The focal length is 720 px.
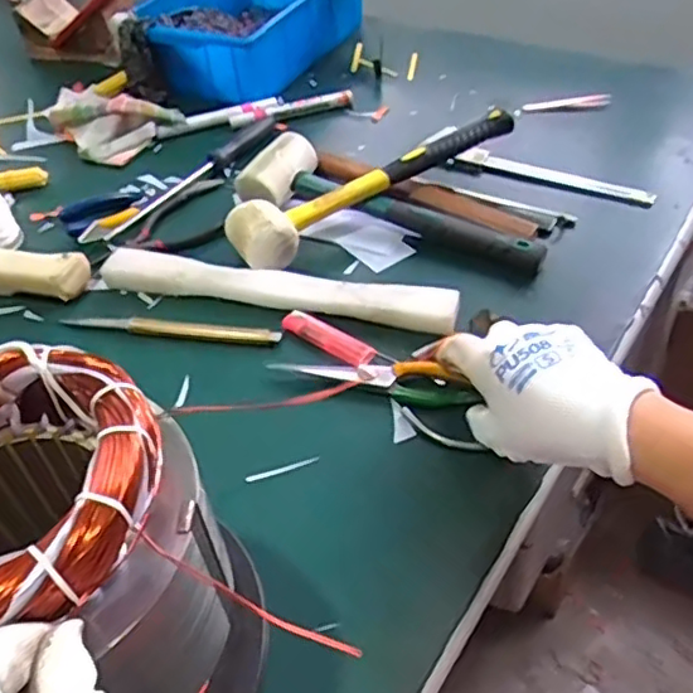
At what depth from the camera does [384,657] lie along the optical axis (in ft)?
1.25

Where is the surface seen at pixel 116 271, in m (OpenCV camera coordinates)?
(-0.196, -0.064, 0.609)

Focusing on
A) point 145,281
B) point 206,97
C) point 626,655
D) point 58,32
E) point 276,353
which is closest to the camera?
point 276,353

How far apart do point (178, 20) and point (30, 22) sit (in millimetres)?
214

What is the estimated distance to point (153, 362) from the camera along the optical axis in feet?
1.81

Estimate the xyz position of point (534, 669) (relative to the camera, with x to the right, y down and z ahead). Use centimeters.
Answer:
(29.1, 49.9, 110.6)

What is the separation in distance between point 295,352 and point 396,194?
19.9 centimetres

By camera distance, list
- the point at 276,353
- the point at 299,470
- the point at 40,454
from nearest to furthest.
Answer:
1. the point at 40,454
2. the point at 299,470
3. the point at 276,353

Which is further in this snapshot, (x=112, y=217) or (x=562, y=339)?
(x=112, y=217)

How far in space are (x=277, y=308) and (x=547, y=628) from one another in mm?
852

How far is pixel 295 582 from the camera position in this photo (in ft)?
1.35

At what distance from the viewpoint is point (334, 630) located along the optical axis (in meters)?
0.39

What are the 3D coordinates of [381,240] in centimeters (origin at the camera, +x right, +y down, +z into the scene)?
(3.1, -9.5, 64.0)

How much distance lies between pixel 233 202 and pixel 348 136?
175 mm

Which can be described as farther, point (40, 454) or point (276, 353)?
point (276, 353)

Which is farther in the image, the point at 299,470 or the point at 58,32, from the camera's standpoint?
the point at 58,32

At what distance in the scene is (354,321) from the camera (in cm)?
56.4

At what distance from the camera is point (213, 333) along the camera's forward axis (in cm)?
55.7

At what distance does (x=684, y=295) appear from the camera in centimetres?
104.3

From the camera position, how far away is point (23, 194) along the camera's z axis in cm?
75.4

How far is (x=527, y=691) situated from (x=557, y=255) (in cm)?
76.0

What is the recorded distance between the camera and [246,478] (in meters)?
0.46

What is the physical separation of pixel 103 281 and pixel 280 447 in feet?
0.83
